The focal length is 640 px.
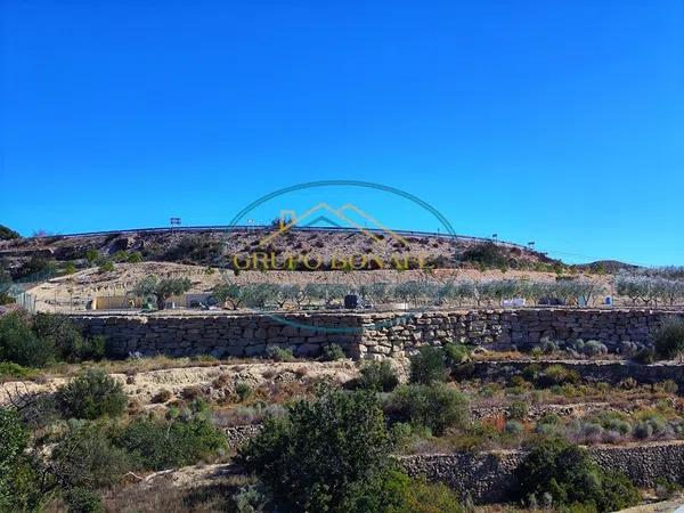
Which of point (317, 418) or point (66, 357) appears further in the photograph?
point (66, 357)

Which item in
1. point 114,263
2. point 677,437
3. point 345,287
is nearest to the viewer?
point 677,437

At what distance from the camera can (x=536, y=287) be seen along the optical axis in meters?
30.7

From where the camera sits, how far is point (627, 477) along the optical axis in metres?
10.9

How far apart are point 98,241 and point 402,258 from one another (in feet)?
96.1

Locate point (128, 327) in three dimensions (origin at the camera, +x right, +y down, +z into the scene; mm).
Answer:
(-6780, 2260, 20172)

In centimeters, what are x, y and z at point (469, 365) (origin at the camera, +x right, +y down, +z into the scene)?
(374, 320, 1870)

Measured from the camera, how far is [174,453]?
36.8 ft

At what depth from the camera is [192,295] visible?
3112cm

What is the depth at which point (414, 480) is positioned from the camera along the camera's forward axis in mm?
10141

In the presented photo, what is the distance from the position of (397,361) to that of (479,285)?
12425 mm

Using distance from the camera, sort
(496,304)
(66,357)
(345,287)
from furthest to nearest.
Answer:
(345,287) > (496,304) > (66,357)

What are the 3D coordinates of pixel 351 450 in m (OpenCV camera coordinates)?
(0.14, 2.72, 8.90)

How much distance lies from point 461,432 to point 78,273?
35.2 m

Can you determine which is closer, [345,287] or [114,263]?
[345,287]

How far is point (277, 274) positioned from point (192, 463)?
94.9ft

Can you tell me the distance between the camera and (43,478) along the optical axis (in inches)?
354

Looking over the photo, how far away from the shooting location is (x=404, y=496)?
8812 mm

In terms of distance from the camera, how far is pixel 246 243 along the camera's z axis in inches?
2036

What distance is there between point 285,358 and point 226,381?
243 cm

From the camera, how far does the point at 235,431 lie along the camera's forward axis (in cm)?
1296

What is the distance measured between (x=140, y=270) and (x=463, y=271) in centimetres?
2099

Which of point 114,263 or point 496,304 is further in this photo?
point 114,263
